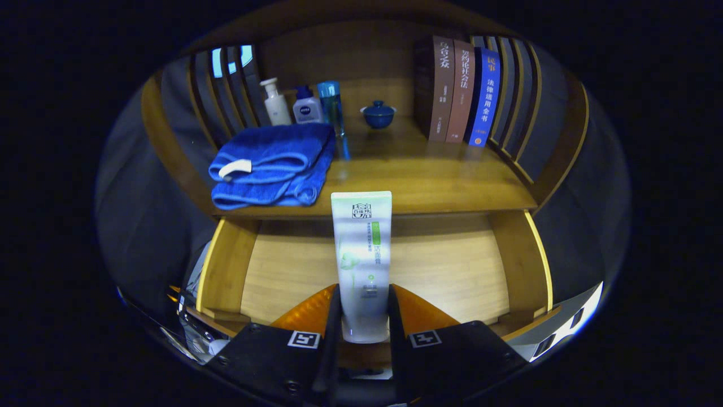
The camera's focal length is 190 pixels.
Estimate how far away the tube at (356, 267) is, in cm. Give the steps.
Real size ~ 3.7 cm
Edges: (337, 267), (389, 267)
Size in the image = 389 - 337 = 52 px
Depth = focal length * real size / size in the image = 190 * 3.7 / 52 = 13.5 cm
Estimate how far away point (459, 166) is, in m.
0.27
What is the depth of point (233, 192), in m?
0.21
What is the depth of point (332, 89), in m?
0.25
